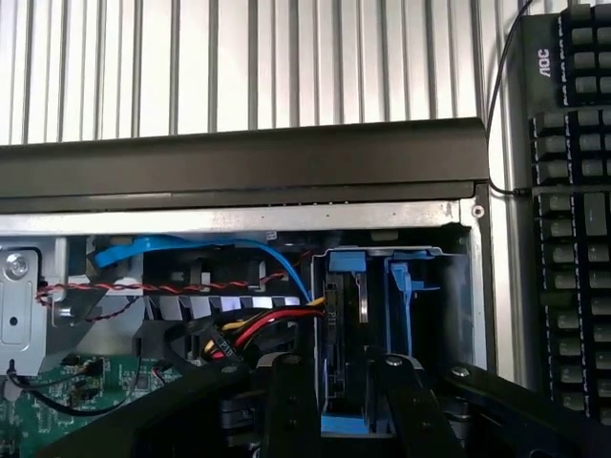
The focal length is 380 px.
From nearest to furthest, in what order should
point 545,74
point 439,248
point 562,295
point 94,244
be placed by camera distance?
point 439,248, point 94,244, point 562,295, point 545,74

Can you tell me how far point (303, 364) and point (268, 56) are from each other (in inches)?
13.15

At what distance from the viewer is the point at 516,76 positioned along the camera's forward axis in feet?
1.048

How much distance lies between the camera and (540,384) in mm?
293

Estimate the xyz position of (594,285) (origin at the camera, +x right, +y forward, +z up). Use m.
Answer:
(0.211, 0.271, -0.038)

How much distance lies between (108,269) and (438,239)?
182mm

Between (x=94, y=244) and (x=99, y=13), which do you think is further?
(x=99, y=13)

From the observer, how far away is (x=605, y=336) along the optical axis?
0.268 meters

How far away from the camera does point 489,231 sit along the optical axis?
0.506 feet

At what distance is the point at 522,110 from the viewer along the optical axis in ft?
1.033

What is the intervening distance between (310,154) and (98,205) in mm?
104

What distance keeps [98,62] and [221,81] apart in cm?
13.5

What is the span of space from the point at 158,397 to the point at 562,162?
0.313 meters

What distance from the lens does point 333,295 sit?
0.177m

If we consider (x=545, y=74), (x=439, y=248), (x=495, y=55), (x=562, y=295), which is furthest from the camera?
(x=495, y=55)

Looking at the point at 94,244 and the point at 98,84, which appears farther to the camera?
the point at 98,84

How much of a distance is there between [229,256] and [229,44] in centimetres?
24.3

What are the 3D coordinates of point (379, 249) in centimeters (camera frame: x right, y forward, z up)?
(3.4, 17.4, -0.8)

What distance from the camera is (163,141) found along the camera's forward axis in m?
0.178

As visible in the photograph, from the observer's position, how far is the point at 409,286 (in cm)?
17.8

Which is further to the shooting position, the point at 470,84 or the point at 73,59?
the point at 73,59

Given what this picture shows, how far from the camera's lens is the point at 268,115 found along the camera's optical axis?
35.8 centimetres

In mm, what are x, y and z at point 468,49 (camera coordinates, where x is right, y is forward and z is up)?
(149, 339, 168)
